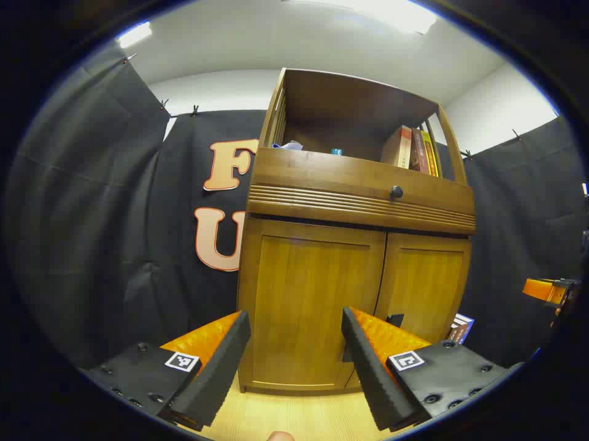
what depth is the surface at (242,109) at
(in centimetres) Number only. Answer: 110.1
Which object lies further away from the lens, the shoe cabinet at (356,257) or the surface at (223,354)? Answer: shoe cabinet at (356,257)
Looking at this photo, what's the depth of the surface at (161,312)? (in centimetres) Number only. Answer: 74.5
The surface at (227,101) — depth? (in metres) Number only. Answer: 1.120
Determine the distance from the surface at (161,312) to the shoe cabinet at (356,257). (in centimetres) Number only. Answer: 101.1
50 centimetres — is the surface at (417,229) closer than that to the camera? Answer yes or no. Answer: Yes
